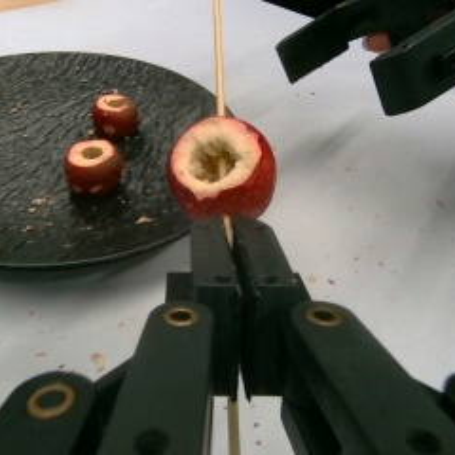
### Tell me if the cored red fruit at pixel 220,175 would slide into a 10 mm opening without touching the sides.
no

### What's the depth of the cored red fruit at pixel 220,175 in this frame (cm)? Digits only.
10.0

